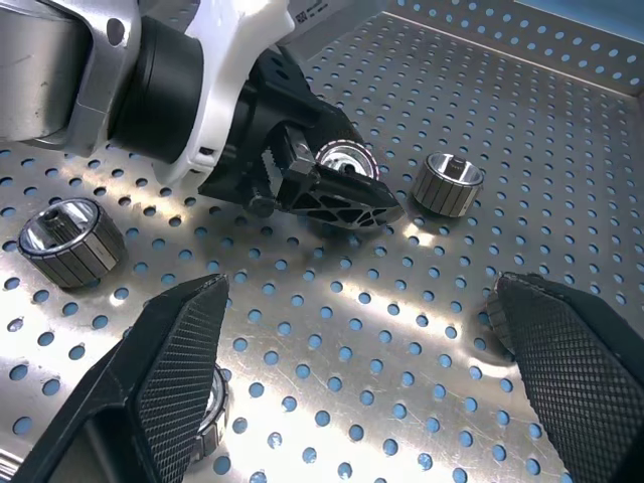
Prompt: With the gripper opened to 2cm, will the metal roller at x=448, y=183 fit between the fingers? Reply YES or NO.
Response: NO.

